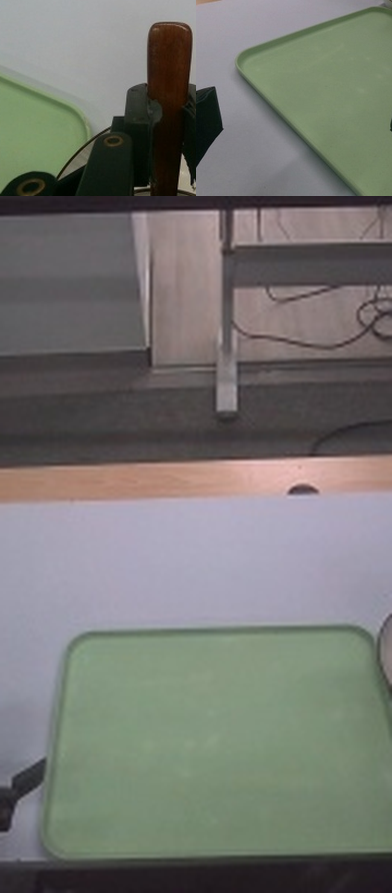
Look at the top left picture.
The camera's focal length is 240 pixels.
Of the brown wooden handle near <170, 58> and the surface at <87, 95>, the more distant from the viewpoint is the surface at <87, 95>.
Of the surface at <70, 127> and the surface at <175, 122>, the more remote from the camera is the surface at <70, 127>.
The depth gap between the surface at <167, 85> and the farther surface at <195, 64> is 0.13 m.
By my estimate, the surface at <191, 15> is 0.22 m from the camera.
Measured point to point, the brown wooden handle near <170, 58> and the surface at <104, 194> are 0.05 m apart.
